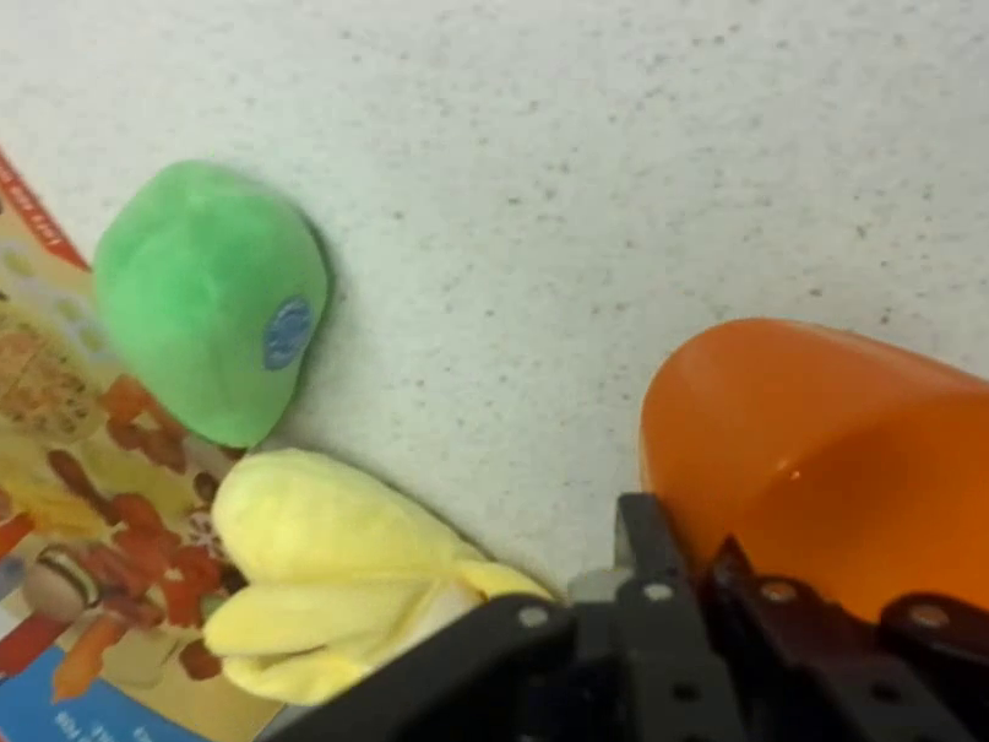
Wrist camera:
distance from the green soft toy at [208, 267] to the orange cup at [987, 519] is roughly 19 centimetres
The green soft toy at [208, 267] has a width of 6 centimetres.
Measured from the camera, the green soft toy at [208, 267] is 23 centimetres away.
